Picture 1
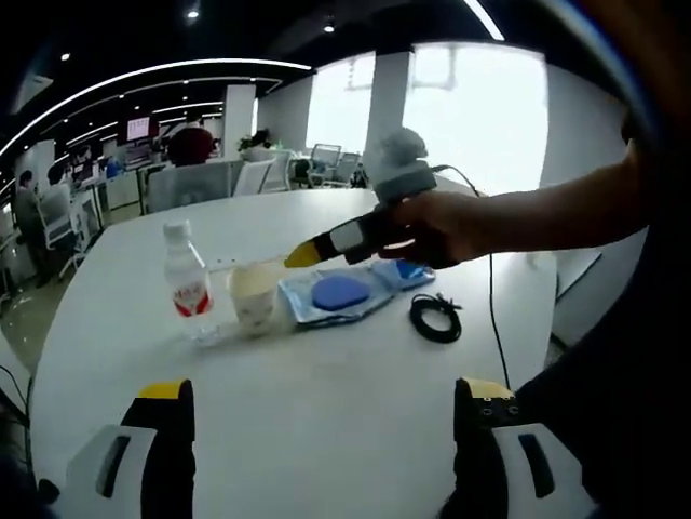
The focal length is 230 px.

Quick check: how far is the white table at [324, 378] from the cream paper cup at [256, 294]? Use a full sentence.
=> The real-world distance between the white table at [324, 378] and the cream paper cup at [256, 294] is approximately 139 millimetres.
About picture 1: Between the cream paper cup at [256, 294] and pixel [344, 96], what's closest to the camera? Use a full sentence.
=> Of pixel [344, 96] and the cream paper cup at [256, 294], the one nearer the lens is the cream paper cup at [256, 294].
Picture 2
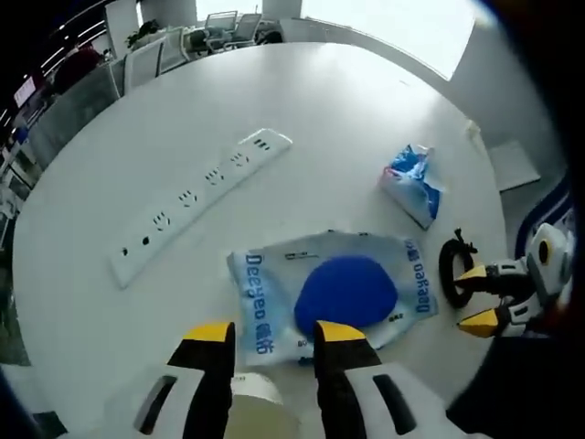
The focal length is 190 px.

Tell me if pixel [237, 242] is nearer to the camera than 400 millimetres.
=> Yes
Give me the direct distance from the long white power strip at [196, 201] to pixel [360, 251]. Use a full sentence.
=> Pixel [360, 251] lies at a distance from the long white power strip at [196, 201] of about 199 millimetres.
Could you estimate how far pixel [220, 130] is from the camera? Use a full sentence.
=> The depth of pixel [220, 130] is 272 millimetres.
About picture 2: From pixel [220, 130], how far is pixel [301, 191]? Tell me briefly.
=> Straight-line distance, pixel [220, 130] to pixel [301, 191]: 174 millimetres.
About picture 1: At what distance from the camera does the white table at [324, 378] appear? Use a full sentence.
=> The camera's distance to the white table at [324, 378] comes out to 271 millimetres.
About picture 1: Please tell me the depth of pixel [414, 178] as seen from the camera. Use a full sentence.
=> The camera sees pixel [414, 178] at a depth of 191 millimetres.
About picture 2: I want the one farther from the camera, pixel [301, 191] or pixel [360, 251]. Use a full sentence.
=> Between pixel [301, 191] and pixel [360, 251], the more distant from the lens is pixel [301, 191].
